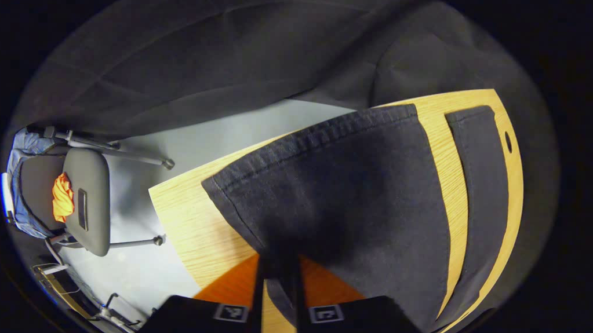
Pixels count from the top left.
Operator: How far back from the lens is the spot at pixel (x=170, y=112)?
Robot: about 662 mm
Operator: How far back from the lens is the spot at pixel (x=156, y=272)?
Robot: about 757 mm
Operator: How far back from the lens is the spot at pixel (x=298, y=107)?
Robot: about 994 mm
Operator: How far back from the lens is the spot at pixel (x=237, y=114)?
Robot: about 945 mm
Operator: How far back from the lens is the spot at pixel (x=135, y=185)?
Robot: about 827 mm
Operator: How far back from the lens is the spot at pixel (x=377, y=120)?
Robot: about 141 mm
